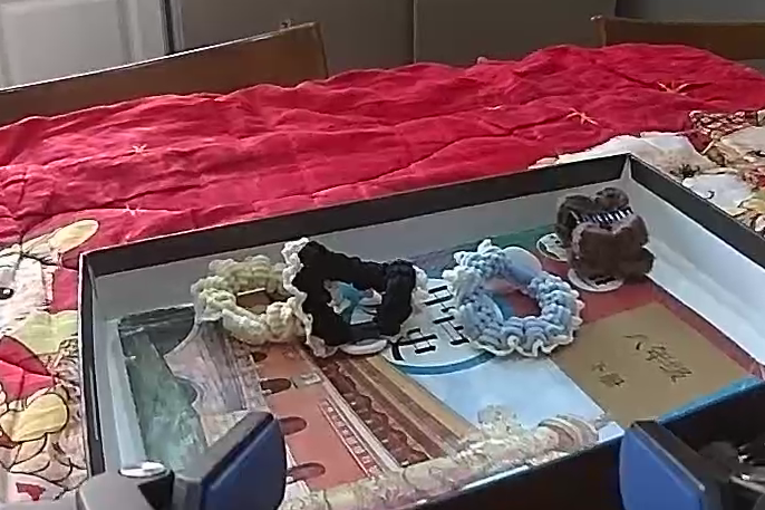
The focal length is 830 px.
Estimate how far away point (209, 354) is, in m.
0.362
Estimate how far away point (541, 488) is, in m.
0.259
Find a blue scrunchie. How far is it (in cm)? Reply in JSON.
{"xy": [504, 334], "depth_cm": 36.6}
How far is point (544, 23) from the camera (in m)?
1.677
